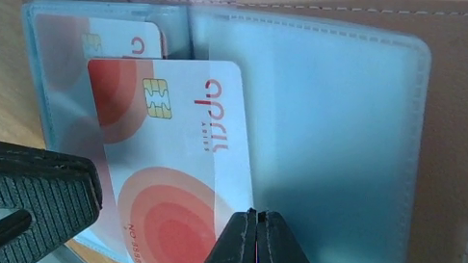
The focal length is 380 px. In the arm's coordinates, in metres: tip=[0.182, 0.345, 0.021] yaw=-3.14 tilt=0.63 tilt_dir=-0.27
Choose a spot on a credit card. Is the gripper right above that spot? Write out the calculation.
Credit card: at (172, 121)
Going straight down, the gripper lands at: (260, 228)
Gap right in the image ≈ -0.026 m
Gap up in the image ≈ 0.024 m
Image right, in the arm's axes = (cos(yaw), sin(yaw)) = (cos(-3.14), sin(-3.14)) = (-1.000, -0.002)
Image up, in the arm's axes = (-sin(yaw), cos(yaw)) = (0.002, -1.000)
Move = gap right * image right + gap up * image up = -0.026 * (-1.000, -0.002) + 0.024 * (0.002, -1.000) = (0.026, -0.024) m
Goal = tip + move = (0.182, 0.345) + (0.026, -0.024) = (0.208, 0.321) m
Distance to move = sqrt(0.026^2 + (-0.024)^2) = 0.035 m
Lined up (within 0.02 m)? 0.035 >= 0.02, so no
